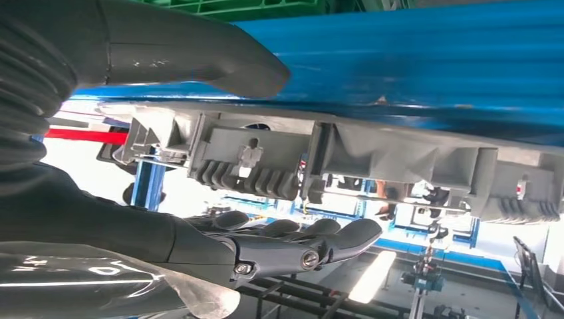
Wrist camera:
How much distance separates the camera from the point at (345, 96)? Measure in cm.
12.7 centimeters
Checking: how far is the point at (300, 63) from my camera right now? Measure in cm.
13.1 centimeters
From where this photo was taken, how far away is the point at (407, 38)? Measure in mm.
118 millimeters
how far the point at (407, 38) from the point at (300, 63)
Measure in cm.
4.4 centimeters
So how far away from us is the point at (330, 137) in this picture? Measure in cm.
13.6 centimeters
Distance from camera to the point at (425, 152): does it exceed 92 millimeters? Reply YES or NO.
YES
